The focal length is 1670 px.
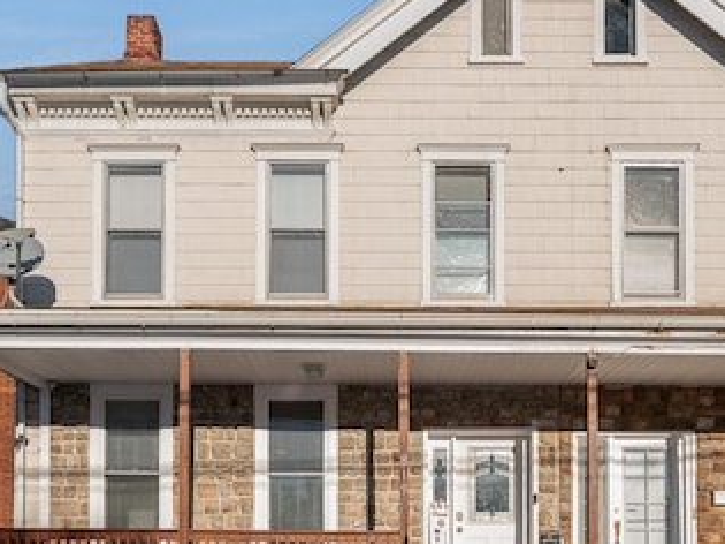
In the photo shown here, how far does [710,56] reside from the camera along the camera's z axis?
18683mm

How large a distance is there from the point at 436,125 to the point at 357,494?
13.6 feet

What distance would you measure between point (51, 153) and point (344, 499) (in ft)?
16.4

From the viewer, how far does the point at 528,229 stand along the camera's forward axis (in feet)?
60.4

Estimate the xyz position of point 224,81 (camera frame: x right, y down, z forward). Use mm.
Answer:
(-1512, -2077, 18217)

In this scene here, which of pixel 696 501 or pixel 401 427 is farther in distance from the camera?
pixel 696 501

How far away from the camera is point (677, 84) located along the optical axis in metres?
18.7

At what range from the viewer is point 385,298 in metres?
18.2

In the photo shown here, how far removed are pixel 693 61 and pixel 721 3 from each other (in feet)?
2.42

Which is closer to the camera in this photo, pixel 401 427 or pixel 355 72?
pixel 401 427

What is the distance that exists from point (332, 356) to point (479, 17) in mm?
4618

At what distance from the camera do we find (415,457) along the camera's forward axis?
722 inches

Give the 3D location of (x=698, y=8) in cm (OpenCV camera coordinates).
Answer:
(365, -286, 1834)

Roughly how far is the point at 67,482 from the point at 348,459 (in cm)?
308

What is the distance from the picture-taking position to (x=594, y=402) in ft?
51.7

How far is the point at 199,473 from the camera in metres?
18.1

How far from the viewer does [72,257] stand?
18232mm

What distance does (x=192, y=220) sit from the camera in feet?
60.2

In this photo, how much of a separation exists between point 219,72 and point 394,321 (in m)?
4.17

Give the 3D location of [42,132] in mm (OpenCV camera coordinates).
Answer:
(-3559, -1550, 18432)

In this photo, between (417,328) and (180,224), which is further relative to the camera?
(180,224)
